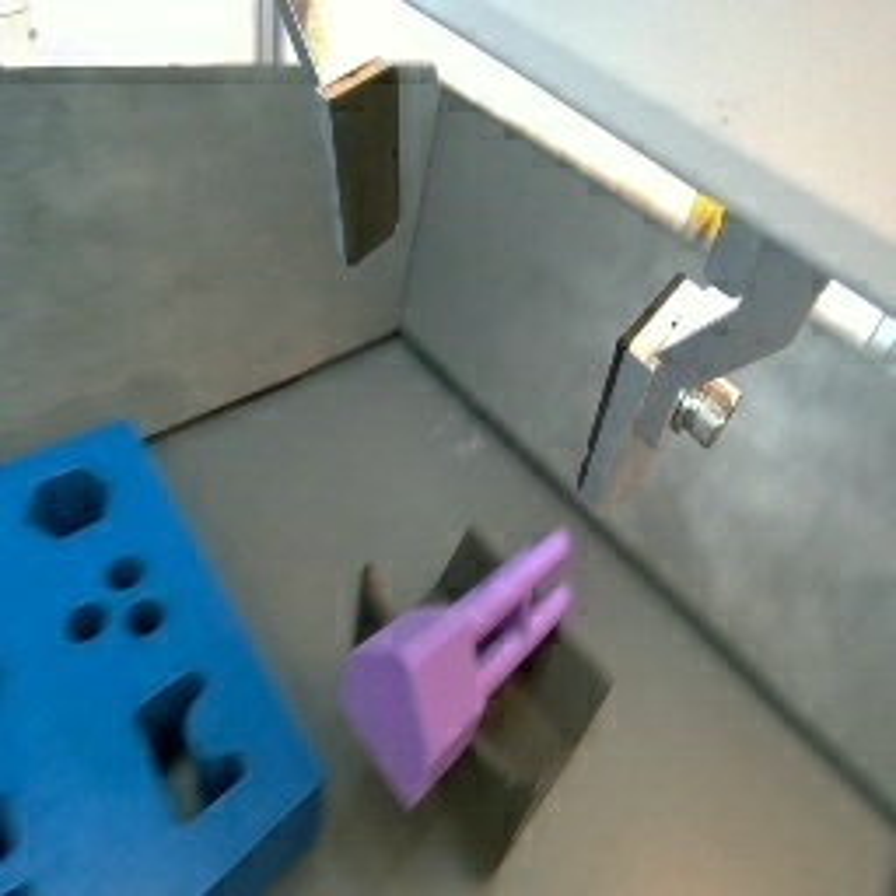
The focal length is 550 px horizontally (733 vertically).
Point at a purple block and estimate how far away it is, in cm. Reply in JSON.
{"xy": [414, 694], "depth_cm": 22.5}
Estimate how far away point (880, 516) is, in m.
0.39
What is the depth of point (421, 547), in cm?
41.2
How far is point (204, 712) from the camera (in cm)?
25.6
